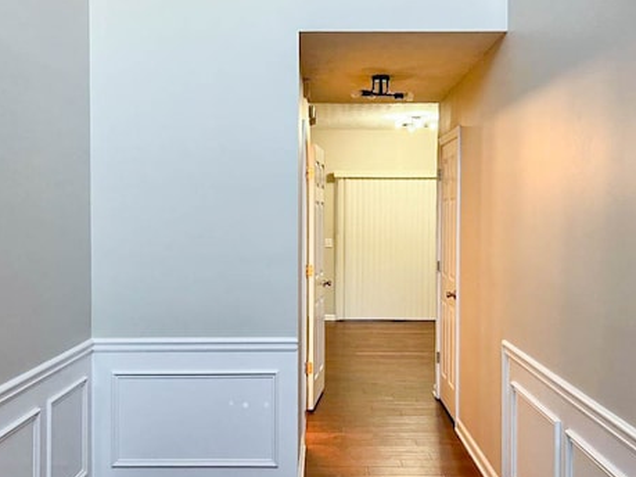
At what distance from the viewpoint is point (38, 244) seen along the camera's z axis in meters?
2.32

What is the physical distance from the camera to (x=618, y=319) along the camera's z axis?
1758 mm

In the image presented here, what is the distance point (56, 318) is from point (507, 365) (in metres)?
2.07

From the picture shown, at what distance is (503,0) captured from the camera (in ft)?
9.43

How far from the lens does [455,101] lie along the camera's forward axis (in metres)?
4.19

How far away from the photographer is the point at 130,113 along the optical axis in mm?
2905

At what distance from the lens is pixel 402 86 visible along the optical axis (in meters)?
4.11

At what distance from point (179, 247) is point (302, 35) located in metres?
1.21

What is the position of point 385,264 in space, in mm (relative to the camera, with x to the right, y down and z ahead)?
(958, 364, 8328)

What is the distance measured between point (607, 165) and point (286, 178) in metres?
1.49

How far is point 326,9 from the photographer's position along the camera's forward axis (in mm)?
2901

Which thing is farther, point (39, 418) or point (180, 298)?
point (180, 298)

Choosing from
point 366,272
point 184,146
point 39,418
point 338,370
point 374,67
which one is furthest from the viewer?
point 366,272

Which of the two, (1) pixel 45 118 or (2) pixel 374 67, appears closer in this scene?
(1) pixel 45 118

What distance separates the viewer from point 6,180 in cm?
209

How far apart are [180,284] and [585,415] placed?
1878mm

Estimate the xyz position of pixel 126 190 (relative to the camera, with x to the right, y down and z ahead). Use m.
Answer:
(-0.93, -0.23, 2.90)

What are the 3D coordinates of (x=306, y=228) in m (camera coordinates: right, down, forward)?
(-0.07, -0.07, 4.05)

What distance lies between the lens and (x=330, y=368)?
5705 mm

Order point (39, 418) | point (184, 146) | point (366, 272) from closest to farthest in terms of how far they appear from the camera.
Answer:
1. point (39, 418)
2. point (184, 146)
3. point (366, 272)

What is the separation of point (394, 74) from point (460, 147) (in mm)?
671

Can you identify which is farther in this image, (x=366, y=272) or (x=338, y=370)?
(x=366, y=272)

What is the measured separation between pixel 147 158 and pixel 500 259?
1.83m
